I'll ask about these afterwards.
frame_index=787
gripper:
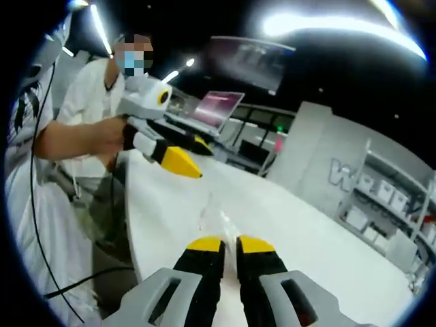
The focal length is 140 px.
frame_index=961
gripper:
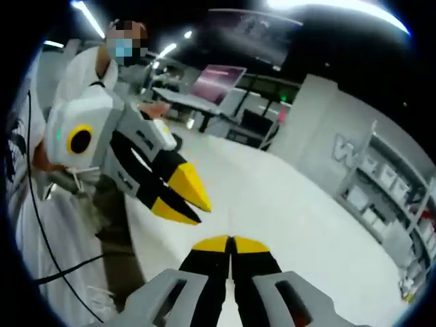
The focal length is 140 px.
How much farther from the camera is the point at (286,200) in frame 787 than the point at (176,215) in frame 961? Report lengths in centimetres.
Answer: 48.8 centimeters.
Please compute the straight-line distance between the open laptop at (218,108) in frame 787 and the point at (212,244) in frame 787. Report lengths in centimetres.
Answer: 58.2 centimeters.
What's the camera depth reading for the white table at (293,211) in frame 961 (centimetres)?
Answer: 32.7 centimeters.
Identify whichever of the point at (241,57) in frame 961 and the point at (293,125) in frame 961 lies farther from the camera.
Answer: The point at (293,125) in frame 961.
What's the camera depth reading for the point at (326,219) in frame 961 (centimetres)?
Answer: 37.5 centimeters.
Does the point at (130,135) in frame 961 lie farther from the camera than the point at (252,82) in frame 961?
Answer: No.
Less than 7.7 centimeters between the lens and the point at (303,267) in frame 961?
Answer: No.
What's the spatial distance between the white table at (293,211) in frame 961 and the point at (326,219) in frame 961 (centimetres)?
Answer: 18.5 centimeters.
